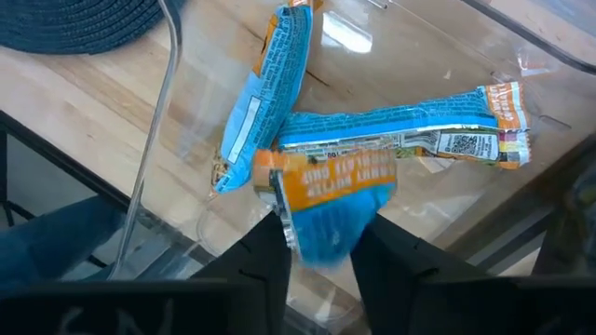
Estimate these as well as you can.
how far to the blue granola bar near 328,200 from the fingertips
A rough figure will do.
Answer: About 28 mm straight-line.
